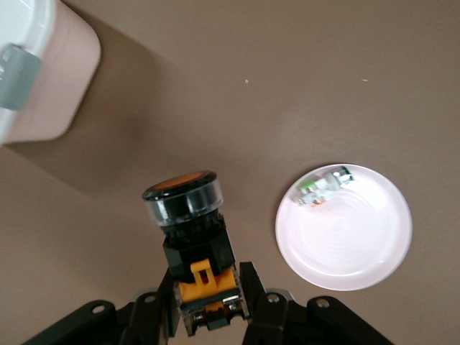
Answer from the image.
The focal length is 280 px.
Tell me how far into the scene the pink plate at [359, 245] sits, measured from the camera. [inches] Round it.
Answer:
Around 16 in.
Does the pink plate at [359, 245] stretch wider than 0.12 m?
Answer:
yes
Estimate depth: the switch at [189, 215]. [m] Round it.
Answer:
It's 0.12 m away.
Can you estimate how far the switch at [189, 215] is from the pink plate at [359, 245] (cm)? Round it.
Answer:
37 cm
